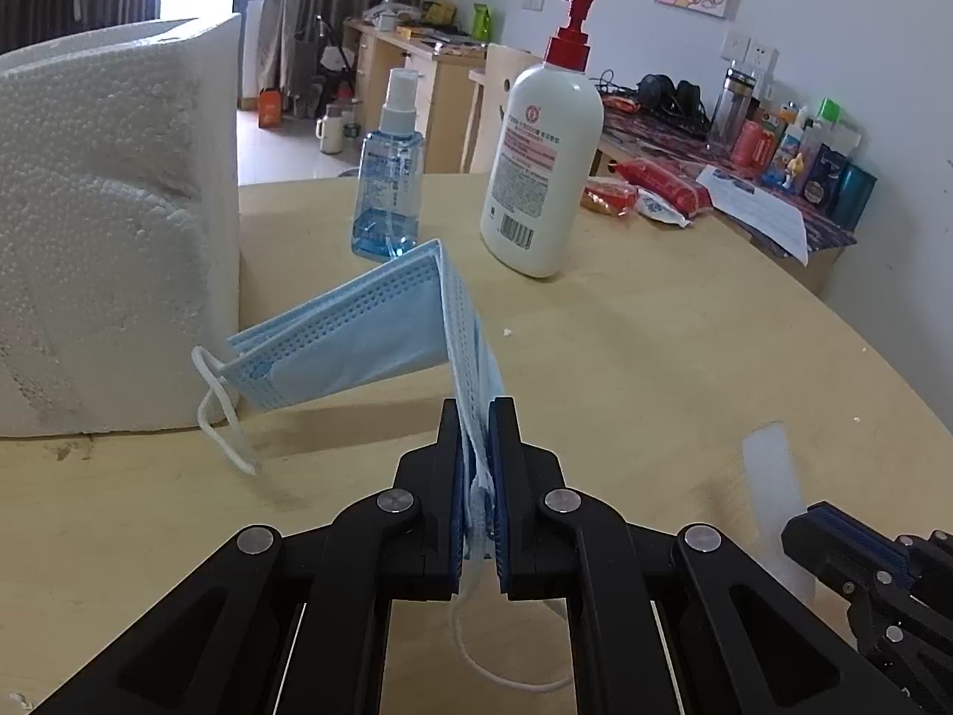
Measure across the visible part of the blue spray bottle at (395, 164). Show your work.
True span ≈ 4.0 cm
Endpoints: (361, 161), (422, 167)
Span in the image = √((422 - 361)² + (167 - 161)²) = 61 px
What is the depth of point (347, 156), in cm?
240.7
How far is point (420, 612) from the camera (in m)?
0.132
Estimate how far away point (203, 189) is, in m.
0.126
